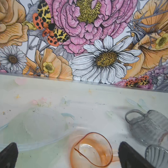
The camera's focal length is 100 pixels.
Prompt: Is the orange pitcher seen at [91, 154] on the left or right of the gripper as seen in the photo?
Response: right

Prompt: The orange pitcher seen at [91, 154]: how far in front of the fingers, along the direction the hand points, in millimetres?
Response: 139 mm

